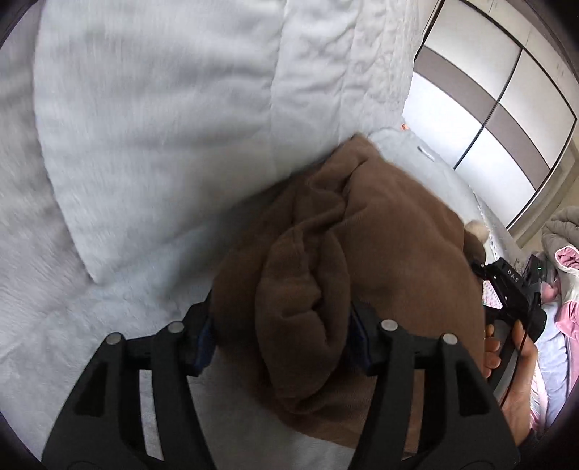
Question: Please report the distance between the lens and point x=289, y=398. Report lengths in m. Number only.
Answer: 0.077

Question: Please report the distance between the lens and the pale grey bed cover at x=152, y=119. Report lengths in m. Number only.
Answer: 0.084

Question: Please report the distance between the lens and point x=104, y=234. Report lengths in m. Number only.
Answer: 0.089

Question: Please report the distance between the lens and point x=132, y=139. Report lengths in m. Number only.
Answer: 0.080

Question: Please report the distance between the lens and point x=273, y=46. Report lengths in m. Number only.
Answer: 0.116

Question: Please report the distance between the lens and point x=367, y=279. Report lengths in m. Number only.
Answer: 0.111

